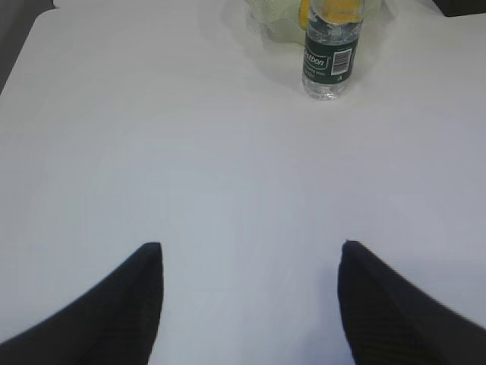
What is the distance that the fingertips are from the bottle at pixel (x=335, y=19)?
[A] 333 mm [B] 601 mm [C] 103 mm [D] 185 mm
A
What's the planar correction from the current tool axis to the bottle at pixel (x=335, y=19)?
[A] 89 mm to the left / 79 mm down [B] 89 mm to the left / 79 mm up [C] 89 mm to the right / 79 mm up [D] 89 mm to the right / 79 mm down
C
